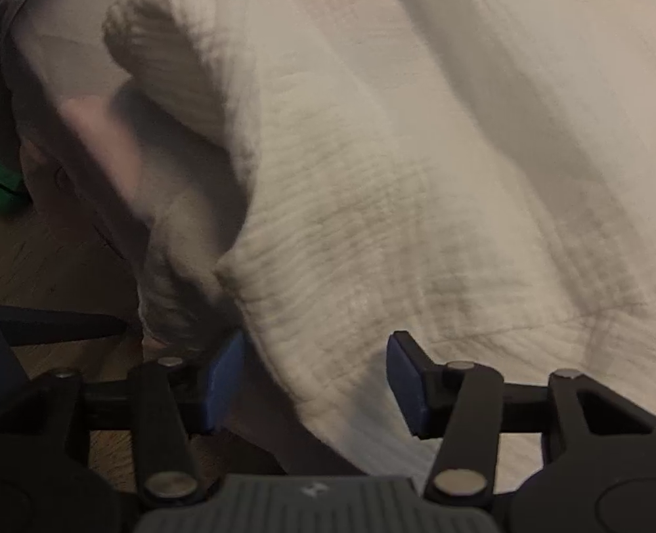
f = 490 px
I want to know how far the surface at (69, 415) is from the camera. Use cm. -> Close to 7.1 cm.
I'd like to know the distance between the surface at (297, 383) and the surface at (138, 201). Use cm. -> Roughly 10.9 cm.
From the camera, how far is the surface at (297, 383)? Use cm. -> 16.9 cm.
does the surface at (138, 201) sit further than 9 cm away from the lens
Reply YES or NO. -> YES
